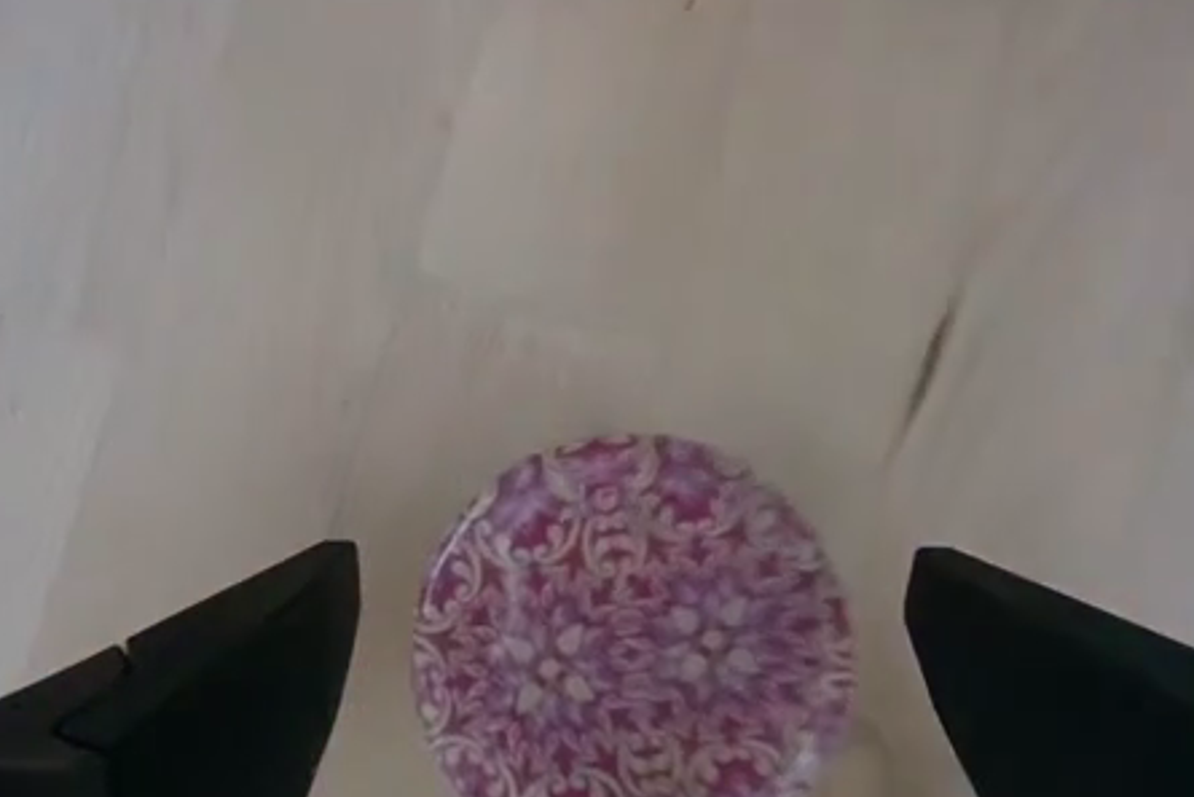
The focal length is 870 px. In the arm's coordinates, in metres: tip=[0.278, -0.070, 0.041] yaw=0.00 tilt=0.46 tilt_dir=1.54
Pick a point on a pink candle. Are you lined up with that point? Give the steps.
Pink candle: at (634, 645)
Where the gripper would land: (627, 579)
Error right in the image ≈ 0.001 m
Error up in the image ≈ -0.008 m
Image right, in the arm's axes = (cos(yaw), sin(yaw)) = (cos(0.00), sin(0.00)) = (1.000, 0.000)
Image up, in the arm's axes = (-sin(yaw), cos(yaw)) = (0.000, 1.000)
Move = error right × image right + error up × image up = 0.001 × (1.000, 0.000) + (-0.008) × (0.000, 1.000) = (0.001, -0.008) m
Goal = tip + move = (0.278, -0.070) + (0.001, -0.008) = (0.279, -0.078) m
Distance to move = √(0.001² + (-0.008)²) = 0.008 m
Lined up (within 0.02 m)? 0.008 < 0.02, so yes
